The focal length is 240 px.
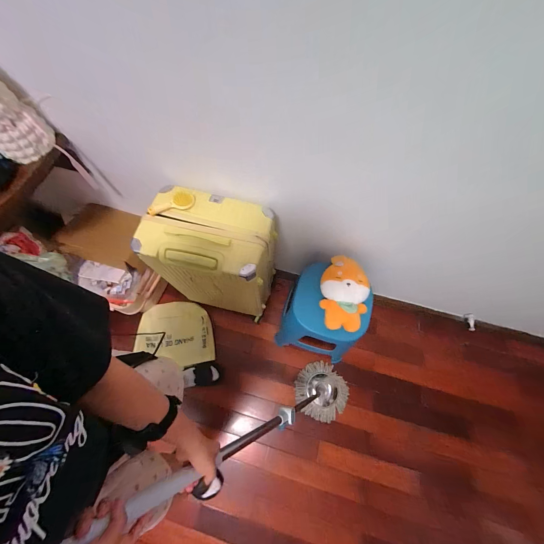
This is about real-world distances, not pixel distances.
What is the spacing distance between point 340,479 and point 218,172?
1.376m

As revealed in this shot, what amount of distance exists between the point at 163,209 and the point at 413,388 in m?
1.413

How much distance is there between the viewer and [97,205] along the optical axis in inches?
48.50

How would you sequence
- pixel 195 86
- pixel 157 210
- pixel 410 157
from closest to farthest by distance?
pixel 195 86 < pixel 410 157 < pixel 157 210

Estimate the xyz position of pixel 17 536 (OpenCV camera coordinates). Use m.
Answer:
(-0.210, 0.218, 0.198)

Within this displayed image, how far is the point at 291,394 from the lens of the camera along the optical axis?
122.6cm

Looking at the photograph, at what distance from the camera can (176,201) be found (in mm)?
811

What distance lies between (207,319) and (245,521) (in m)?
0.911

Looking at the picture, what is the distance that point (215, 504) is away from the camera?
1076mm

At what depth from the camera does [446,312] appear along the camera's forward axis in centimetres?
129.5

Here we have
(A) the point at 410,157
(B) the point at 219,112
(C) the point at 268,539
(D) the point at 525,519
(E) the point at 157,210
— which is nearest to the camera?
(B) the point at 219,112

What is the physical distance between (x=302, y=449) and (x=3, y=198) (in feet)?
4.980

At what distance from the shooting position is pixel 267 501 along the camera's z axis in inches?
42.64

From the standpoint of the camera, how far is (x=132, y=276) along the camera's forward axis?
1.172 meters

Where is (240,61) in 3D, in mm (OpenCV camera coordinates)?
(-40, -267, 305)

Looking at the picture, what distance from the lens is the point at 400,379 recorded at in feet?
4.092

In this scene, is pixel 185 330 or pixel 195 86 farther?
pixel 185 330

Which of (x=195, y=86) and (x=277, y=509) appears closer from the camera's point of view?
(x=195, y=86)

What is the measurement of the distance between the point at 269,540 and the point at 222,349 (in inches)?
32.66

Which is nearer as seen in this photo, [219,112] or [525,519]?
[219,112]

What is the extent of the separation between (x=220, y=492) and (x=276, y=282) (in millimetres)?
1022

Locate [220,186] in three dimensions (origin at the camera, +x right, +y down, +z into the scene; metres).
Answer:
(-0.174, -0.290, 0.815)

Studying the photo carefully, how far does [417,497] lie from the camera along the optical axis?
1.069 m
